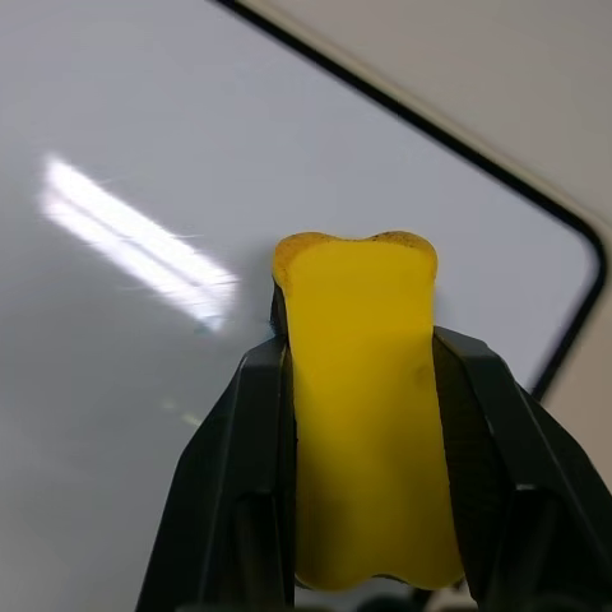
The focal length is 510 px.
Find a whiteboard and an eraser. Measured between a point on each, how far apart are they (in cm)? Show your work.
Whiteboard: at (100, 166), depth ≈ 12.7 cm
Eraser: at (365, 415), depth ≈ 8.9 cm
Gap in the image plane ≈ 8.3 cm
Depth gap = 12.7 - 8.9 = 3.8 cm
Total distance = sqrt(gap in the image plane^2 + depth gap^2) = sqrt(8.3^2 + 3.8^2) = 9.1 cm
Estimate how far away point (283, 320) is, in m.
0.100
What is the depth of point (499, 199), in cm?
13.4
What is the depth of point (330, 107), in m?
0.133
